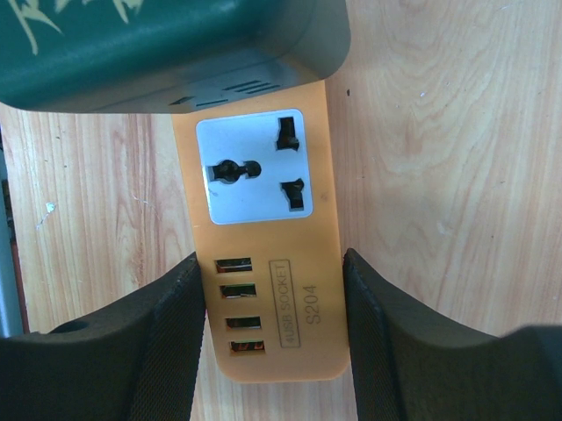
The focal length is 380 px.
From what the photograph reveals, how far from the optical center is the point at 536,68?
0.127 meters

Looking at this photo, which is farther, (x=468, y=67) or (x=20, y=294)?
(x=20, y=294)

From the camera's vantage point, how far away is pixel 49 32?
54 mm

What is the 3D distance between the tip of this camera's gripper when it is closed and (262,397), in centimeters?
7.5

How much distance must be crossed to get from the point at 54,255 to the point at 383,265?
14.7 cm

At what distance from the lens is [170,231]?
6.43 inches

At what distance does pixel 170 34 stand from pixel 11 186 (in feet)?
0.525

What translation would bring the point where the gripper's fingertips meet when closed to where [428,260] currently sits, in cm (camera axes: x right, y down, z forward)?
(6.1, 0.1, 0.0)

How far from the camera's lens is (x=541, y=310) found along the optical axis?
14.8 centimetres

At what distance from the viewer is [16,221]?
174 mm

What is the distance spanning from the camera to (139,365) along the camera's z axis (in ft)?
0.251

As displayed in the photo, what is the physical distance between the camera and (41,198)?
0.169 m

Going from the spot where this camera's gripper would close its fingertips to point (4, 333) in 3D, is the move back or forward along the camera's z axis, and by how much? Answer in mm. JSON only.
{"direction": "forward", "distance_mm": 41}

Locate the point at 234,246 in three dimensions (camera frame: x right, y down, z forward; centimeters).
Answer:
(-1.5, 1.2, 12.6)

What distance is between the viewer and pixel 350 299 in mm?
121

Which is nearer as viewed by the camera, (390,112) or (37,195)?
(390,112)

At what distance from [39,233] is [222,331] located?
4.02 inches

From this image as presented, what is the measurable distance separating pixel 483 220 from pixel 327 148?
0.074 metres

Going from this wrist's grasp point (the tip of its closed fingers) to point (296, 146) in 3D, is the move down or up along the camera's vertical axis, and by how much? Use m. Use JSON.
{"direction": "up", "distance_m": 0.038}

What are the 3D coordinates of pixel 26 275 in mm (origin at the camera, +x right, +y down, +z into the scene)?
(-119, 31, 180)

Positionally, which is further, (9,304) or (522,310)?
(9,304)

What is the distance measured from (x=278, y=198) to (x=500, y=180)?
8.5cm

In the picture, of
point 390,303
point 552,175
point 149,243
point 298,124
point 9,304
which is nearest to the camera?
point 390,303

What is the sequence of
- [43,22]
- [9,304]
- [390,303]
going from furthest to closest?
[9,304], [390,303], [43,22]

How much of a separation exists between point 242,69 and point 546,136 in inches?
4.82

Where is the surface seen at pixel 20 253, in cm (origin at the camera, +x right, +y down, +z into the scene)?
(-12.0, 2.0, 17.7)

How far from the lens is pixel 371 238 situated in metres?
0.151
